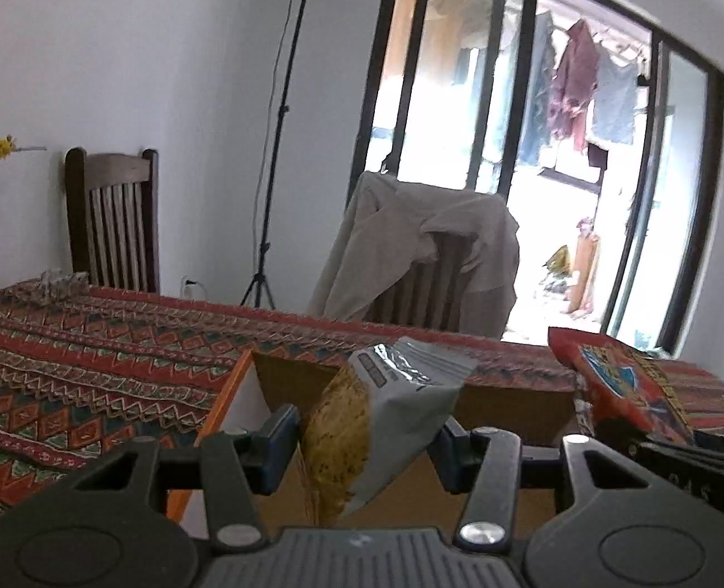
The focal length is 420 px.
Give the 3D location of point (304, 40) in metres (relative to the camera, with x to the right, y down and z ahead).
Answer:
(-0.257, -1.148, 1.628)

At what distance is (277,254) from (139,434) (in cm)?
159.1

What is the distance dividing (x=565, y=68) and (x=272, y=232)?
2.228 metres

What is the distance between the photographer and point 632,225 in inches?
81.52

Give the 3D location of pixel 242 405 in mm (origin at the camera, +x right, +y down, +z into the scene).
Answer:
(-90, 82, 296)

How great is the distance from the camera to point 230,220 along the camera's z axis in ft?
5.958

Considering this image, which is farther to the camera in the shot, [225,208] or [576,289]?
[576,289]

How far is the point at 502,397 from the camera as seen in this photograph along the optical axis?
36.0 cm

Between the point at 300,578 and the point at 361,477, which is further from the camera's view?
the point at 361,477

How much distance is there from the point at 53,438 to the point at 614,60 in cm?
358.9

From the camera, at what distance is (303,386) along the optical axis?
1.159ft

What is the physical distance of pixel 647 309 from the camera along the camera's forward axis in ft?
7.800

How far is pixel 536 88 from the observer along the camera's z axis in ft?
7.350

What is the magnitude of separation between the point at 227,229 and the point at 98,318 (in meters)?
1.393

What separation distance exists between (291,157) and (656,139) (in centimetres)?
208.0

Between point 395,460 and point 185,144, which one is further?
point 185,144

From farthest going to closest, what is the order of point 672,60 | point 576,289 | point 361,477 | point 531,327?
point 576,289 → point 531,327 → point 672,60 → point 361,477

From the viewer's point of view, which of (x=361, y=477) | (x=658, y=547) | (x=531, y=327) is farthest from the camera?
(x=531, y=327)

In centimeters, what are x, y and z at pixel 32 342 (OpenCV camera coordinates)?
(-40.4, 5.3, 39.2)

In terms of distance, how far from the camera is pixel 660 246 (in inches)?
88.26

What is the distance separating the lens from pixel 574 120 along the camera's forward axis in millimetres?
2772

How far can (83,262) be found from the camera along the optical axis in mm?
692

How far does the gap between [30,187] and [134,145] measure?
1.403ft
